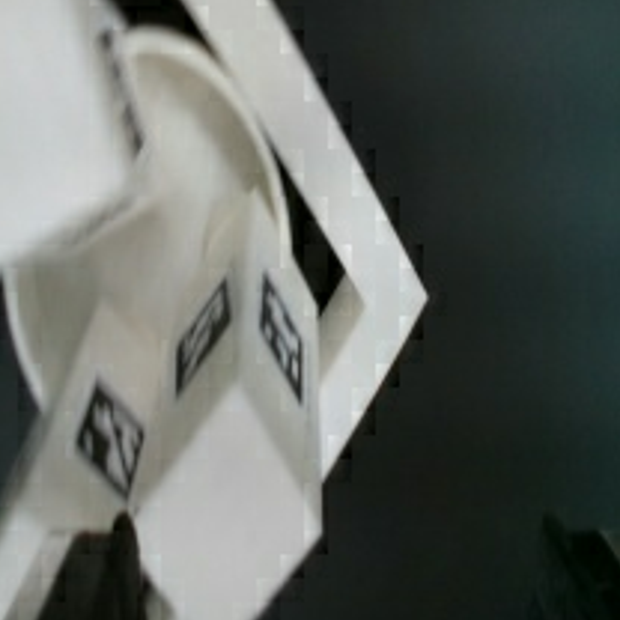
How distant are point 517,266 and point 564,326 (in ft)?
0.122

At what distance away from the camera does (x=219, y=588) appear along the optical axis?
0.120 m

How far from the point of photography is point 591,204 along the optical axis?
0.783ft

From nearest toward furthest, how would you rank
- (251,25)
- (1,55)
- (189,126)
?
(1,55) → (251,25) → (189,126)

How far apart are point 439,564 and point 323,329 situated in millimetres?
113

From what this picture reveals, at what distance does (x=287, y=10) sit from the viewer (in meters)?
0.191

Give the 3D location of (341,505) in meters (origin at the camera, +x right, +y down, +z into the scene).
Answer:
(0.016, 0.056, 0.242)

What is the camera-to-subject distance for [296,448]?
124 millimetres

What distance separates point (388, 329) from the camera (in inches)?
7.74

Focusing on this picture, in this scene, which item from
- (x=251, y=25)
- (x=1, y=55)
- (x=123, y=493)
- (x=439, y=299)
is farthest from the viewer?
(x=439, y=299)

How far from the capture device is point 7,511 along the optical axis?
0.401 feet

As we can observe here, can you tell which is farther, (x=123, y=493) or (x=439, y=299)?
(x=439, y=299)

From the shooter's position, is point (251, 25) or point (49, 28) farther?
point (251, 25)

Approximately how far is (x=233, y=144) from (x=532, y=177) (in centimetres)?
14.4

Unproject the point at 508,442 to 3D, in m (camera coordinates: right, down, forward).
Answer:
(0.107, 0.040, 0.256)

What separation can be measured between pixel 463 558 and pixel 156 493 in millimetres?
204

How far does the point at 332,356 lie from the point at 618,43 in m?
0.164

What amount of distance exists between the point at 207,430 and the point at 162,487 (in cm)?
1.3

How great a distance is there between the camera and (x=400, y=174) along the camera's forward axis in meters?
0.215

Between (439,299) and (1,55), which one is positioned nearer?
(1,55)

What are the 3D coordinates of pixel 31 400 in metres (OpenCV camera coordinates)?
(-0.118, 0.022, 0.201)

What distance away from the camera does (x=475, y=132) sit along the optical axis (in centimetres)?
21.9

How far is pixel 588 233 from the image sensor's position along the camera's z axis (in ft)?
0.792
